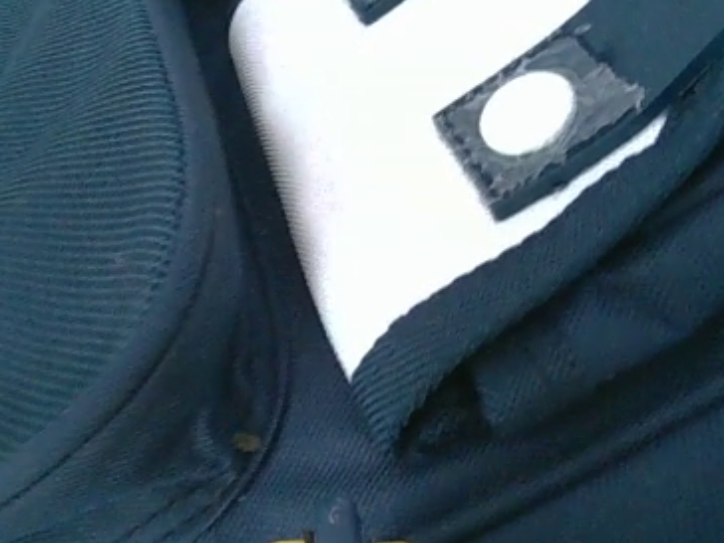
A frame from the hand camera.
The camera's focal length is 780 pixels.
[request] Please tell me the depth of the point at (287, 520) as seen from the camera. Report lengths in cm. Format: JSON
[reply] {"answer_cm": 11.6}
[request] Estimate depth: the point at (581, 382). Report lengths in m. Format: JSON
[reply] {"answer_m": 0.099}
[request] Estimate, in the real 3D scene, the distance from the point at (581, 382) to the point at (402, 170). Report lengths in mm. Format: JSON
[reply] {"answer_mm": 43}
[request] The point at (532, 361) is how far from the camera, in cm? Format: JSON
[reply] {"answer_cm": 10.1}
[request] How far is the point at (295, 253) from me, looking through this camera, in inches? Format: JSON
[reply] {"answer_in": 5.3}
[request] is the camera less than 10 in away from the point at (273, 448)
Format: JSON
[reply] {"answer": true}
